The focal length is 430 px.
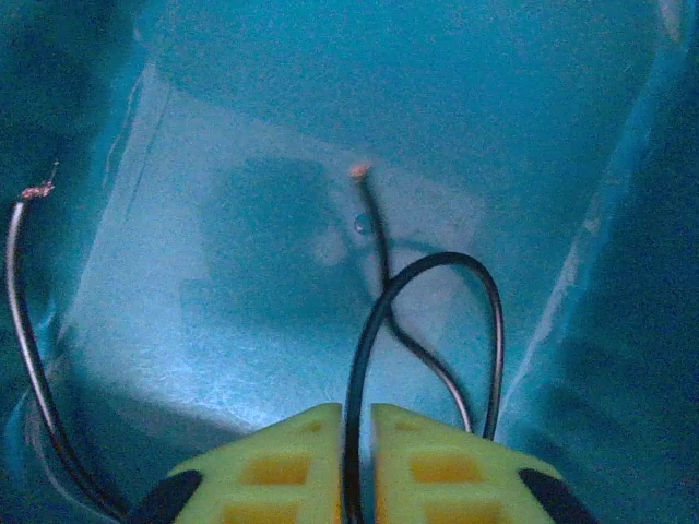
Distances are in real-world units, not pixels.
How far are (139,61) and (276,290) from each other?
0.210ft

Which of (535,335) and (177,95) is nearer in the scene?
(177,95)

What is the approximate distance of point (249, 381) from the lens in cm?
11.8

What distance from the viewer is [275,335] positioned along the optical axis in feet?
0.386

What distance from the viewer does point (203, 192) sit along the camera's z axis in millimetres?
108

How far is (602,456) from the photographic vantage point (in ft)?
0.360

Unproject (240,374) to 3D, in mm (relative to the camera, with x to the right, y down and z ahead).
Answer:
(-30, 30, 118)

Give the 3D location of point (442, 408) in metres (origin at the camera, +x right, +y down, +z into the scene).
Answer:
(0.028, 0.044, 0.131)

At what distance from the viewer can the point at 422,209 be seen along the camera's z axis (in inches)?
4.70

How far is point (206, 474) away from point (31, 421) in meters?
0.074

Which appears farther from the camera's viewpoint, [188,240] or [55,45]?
[188,240]

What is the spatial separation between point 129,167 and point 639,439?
14.1cm

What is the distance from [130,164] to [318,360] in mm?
70

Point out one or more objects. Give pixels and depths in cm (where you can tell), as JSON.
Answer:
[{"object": "teal plastic bin", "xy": [220, 274], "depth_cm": 11.2}, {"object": "thin dark wire", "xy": [436, 263]}]

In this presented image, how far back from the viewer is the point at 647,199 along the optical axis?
0.121 m

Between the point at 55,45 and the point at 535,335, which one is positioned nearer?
the point at 55,45

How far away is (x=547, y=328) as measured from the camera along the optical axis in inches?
5.18

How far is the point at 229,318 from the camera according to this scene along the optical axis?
11.4 centimetres
